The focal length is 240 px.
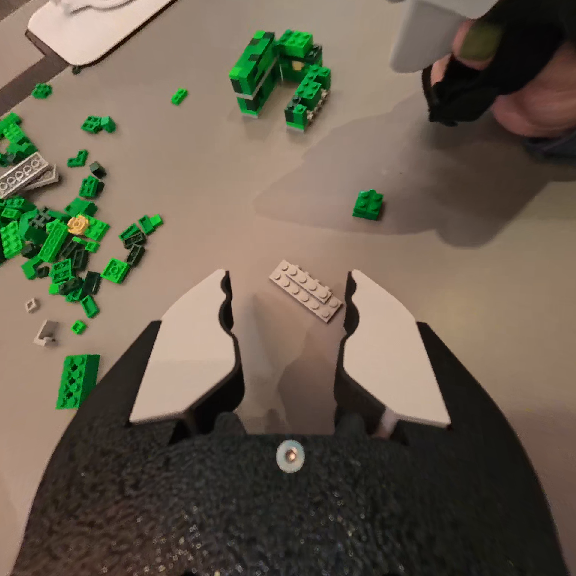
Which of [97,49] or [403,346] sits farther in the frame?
[97,49]

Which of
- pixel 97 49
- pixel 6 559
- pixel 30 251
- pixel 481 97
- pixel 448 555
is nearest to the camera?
pixel 448 555

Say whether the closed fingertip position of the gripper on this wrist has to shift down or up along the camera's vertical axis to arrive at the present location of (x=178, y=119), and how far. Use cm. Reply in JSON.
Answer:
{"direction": "up", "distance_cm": 14.6}

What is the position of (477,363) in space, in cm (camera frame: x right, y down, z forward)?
(10.3, 4.1, 13.1)

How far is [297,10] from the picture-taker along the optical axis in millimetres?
241

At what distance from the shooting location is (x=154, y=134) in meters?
0.221

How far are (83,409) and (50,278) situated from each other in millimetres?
193

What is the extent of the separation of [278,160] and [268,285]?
103 mm

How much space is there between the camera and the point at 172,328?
0.283 feet

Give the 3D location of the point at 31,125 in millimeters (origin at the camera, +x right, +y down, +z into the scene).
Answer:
(-267, -170, 252)

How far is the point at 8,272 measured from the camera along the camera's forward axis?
200mm

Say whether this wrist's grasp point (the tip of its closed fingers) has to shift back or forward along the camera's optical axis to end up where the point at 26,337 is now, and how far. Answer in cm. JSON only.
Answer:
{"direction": "forward", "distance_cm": 3.6}

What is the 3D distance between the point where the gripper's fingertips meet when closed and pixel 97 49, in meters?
0.355

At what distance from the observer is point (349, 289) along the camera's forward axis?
0.124 meters

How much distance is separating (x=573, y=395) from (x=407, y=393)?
0.411 ft

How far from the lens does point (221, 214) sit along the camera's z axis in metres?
0.185

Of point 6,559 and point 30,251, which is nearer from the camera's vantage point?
point 6,559

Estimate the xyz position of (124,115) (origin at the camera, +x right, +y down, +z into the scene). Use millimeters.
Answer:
(-159, -168, 235)

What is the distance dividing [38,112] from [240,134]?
0.239 metres

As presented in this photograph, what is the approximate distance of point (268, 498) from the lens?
0.044 metres

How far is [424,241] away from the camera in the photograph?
0.155 metres

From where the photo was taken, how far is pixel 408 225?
0.160 metres

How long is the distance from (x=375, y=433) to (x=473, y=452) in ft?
0.073

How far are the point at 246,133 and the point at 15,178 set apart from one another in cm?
20.7

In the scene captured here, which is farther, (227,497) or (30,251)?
(30,251)

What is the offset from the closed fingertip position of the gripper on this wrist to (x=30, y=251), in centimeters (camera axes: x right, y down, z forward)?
(-20.6, -2.0, 4.9)

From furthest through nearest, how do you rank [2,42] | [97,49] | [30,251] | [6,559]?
[2,42]
[97,49]
[30,251]
[6,559]
